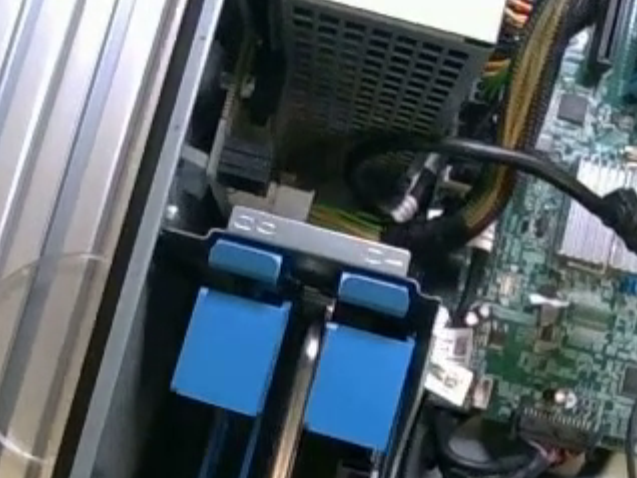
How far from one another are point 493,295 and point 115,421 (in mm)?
188

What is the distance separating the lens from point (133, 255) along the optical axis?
0.174 metres

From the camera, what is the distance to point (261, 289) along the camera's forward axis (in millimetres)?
195

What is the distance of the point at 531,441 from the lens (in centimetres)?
31.2

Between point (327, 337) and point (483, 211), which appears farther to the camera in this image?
point (483, 211)

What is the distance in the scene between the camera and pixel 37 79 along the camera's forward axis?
363 millimetres

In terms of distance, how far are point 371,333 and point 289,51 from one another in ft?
0.274

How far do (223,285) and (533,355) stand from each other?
171 mm

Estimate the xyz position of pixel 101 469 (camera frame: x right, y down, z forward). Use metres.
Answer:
(-0.051, 0.054, 0.181)

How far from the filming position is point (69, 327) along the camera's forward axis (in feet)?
1.127

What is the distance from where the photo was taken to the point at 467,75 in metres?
0.207

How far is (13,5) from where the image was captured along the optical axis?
1.211ft

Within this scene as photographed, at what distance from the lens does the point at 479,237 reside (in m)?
0.275

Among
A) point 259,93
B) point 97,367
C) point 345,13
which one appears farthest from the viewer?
point 259,93

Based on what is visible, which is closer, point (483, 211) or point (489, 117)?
point (483, 211)

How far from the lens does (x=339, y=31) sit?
201 mm

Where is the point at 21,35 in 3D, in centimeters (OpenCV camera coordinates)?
(-13.6, -9.3, 36.7)

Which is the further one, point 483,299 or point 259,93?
point 483,299

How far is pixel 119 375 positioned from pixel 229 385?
26mm

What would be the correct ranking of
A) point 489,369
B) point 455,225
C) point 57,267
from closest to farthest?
point 455,225, point 489,369, point 57,267

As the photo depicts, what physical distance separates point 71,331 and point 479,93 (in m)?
0.200

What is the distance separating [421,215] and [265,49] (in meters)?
0.135

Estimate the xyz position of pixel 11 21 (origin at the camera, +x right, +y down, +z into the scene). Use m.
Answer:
(-0.141, -0.099, 0.368)
